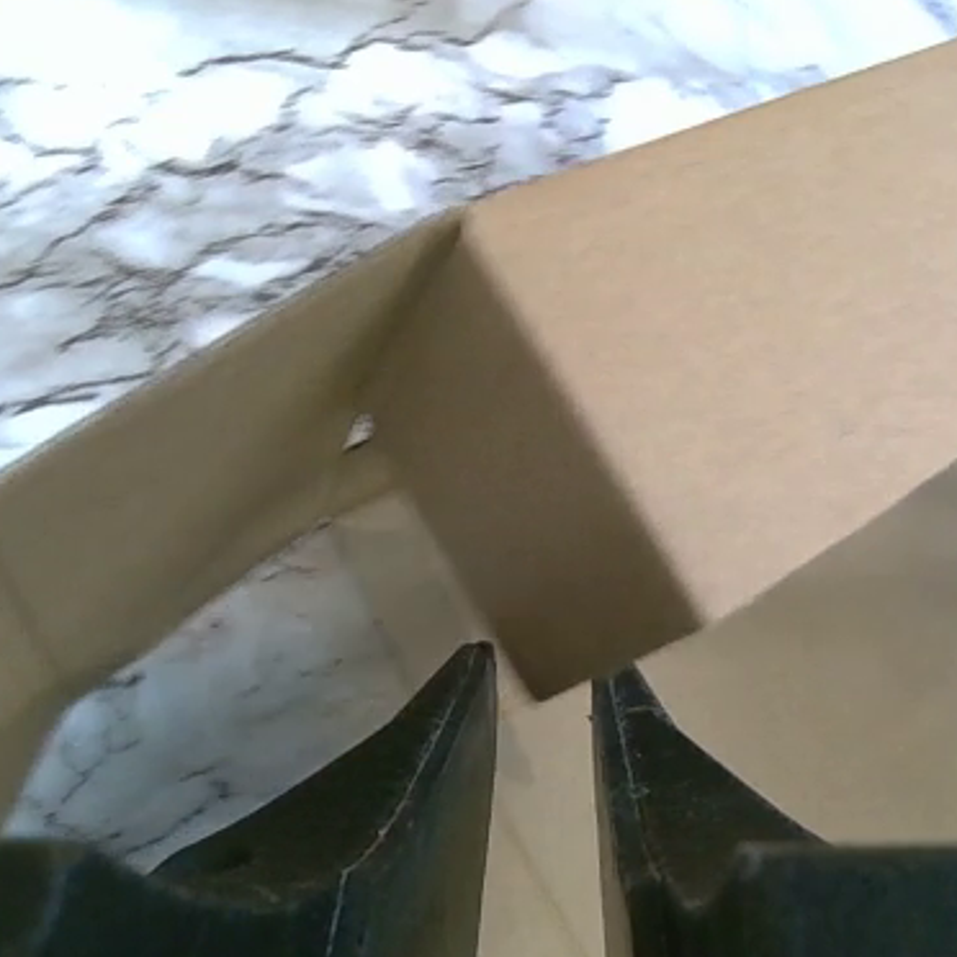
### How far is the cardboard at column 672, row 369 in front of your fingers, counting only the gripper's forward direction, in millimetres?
6 millimetres

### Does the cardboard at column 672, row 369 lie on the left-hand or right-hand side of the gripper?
Right

